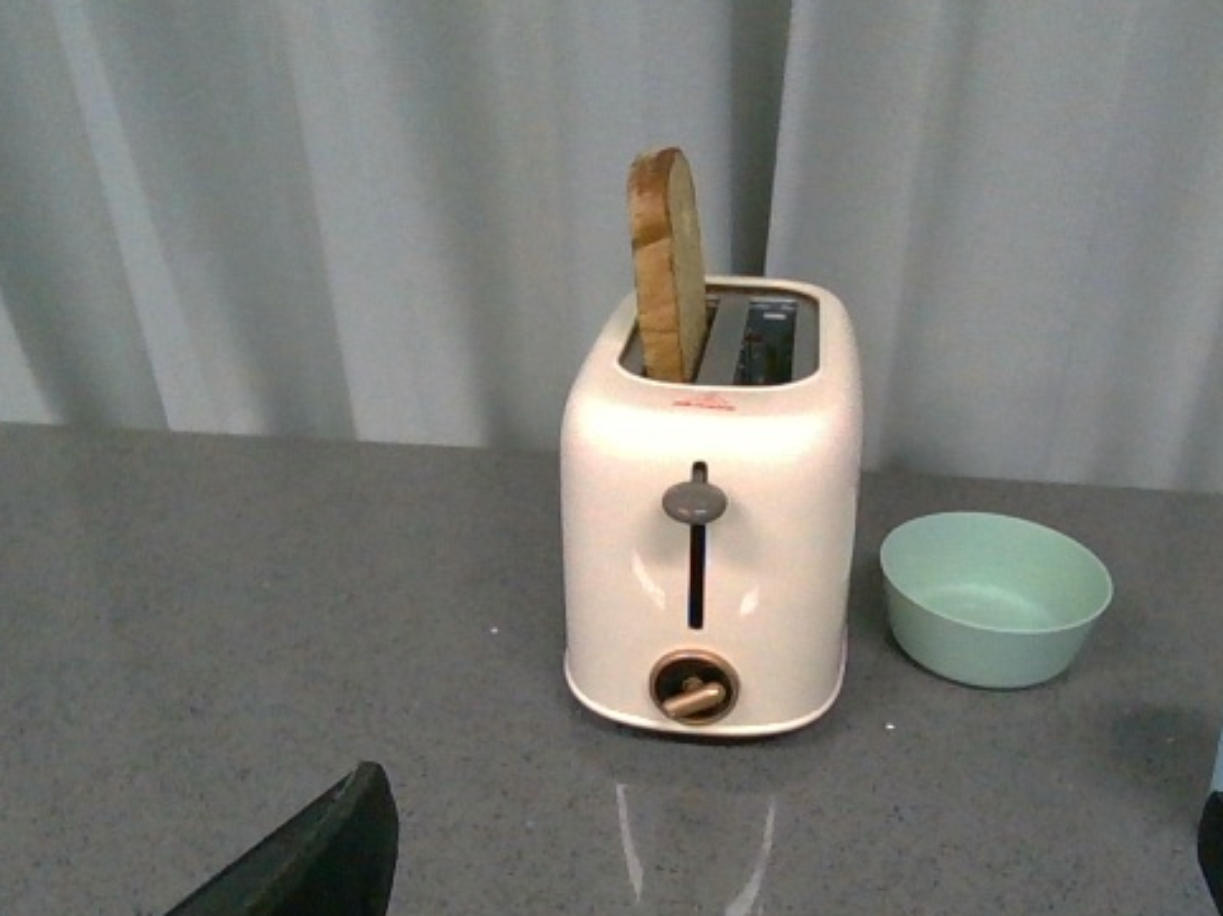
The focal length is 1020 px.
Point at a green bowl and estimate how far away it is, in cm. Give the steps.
Location: (995, 597)
Edges: (886, 600), (1110, 600)
Apparent span = 1110 - 886 = 224 px
Physical span ≈ 11.6 cm
Distance from the camera = focal length * physical span / apparent span = 1020 * 11.6 / 224 = 52.8 cm
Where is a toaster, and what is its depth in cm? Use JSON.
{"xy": [709, 490], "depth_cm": 38.2}
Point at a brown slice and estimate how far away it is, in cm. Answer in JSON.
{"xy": [668, 267], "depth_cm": 43.2}
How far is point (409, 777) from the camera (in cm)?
45.1
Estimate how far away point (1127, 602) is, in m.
0.596
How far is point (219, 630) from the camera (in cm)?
55.1
